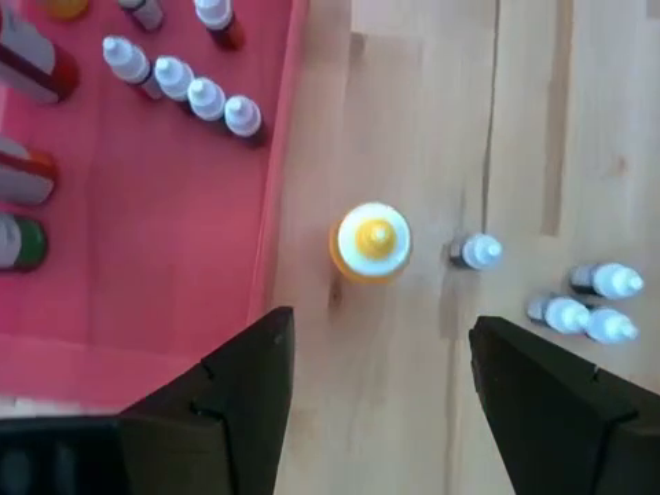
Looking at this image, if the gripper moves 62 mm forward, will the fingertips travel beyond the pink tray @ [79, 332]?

Nope

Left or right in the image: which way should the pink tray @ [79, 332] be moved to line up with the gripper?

Right

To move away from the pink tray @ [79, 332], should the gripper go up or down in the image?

Up

